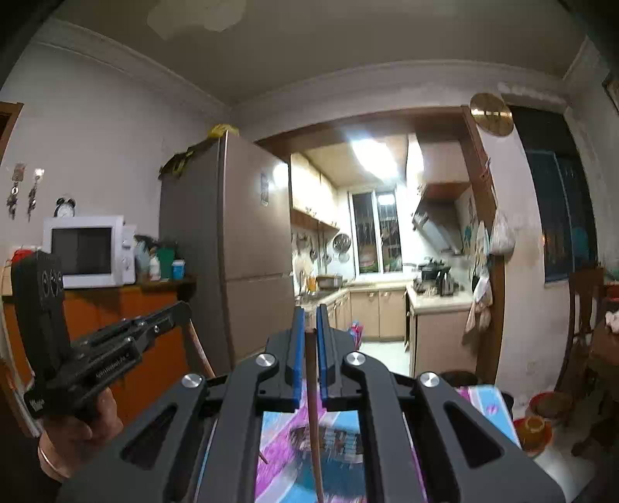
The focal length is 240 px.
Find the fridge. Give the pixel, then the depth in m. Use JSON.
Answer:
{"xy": [231, 240], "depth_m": 0.984}

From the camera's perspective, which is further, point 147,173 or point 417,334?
point 417,334

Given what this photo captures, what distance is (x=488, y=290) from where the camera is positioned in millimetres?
1163

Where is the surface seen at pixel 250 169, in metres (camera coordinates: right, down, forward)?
(-0.304, -0.438, 1.114)

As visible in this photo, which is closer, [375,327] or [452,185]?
[452,185]

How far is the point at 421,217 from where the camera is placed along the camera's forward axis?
7.874ft

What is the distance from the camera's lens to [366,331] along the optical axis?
3.099 meters

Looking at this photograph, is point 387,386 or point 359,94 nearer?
point 387,386

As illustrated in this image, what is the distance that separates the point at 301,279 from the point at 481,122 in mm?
2568

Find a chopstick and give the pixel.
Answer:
[314, 417]

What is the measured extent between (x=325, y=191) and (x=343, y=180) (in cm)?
48.2

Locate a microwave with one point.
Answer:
(89, 252)

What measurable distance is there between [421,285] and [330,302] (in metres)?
0.920

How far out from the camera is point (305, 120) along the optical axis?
5.090 feet

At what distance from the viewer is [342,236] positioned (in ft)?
11.958

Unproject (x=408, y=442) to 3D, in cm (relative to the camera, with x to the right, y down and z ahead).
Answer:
(2.5, 4.7, 4.2)

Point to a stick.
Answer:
(199, 348)

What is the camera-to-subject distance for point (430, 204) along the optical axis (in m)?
2.076

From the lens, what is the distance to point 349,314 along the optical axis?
9.891ft

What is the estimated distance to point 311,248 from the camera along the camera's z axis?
3.438 metres

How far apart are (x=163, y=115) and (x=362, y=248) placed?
318.7 cm
